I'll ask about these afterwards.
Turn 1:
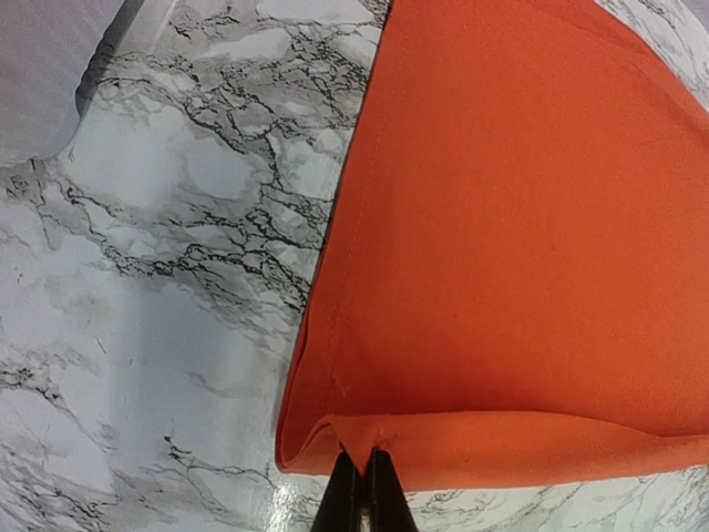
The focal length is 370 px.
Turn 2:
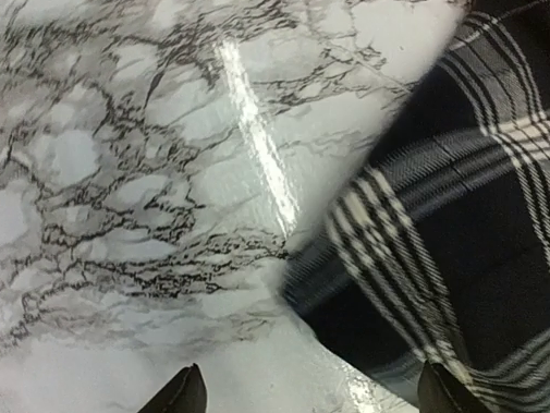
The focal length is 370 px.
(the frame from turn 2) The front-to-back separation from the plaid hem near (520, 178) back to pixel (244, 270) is 3.1 cm.
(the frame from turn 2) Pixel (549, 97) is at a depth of 11.7 cm.
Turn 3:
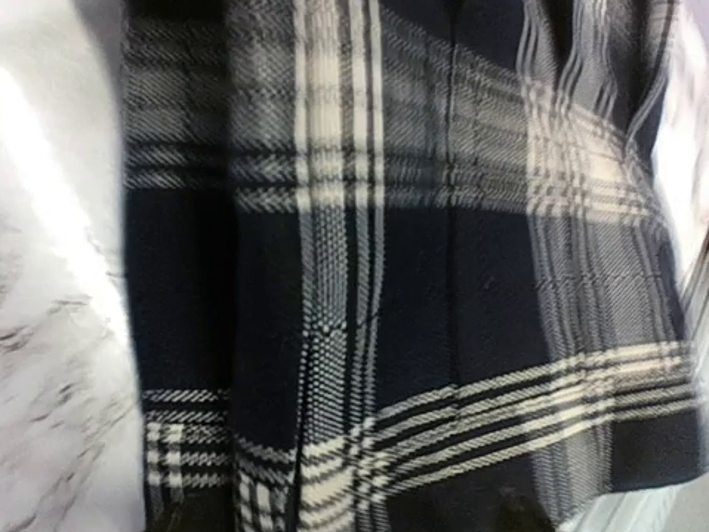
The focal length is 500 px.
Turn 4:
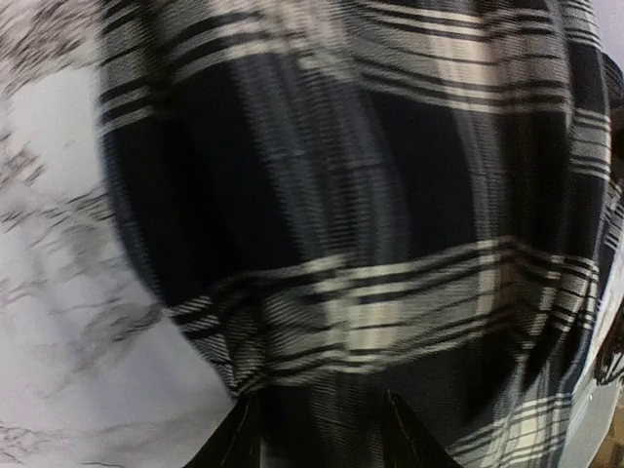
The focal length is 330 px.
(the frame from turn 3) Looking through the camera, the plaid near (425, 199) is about 11.0 cm away.
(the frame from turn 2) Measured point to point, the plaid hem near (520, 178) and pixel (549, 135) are 2.7 cm apart.
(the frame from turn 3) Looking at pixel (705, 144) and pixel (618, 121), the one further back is pixel (705, 144).
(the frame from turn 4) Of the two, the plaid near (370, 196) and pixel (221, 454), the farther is the plaid near (370, 196).
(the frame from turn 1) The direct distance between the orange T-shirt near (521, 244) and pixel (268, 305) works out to 13.2 cm.
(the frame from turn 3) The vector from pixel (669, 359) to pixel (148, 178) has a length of 16.5 cm.
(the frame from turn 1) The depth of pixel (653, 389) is 22.8 cm.
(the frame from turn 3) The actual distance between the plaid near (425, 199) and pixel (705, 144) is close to 44.8 cm.
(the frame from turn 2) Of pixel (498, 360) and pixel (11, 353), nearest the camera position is pixel (498, 360).
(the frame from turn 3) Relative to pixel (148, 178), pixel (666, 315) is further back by 3.6 cm.
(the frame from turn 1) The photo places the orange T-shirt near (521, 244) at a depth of 18.7 cm.
